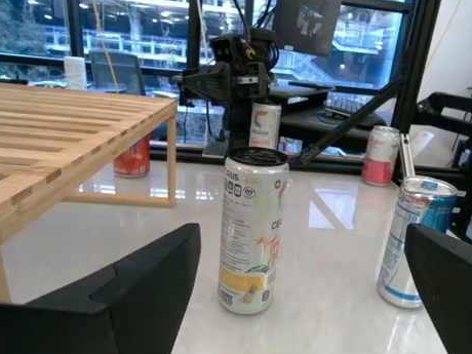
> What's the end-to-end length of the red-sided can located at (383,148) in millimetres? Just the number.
123
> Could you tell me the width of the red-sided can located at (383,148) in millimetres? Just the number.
64
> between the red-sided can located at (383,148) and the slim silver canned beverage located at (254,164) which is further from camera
red-sided can
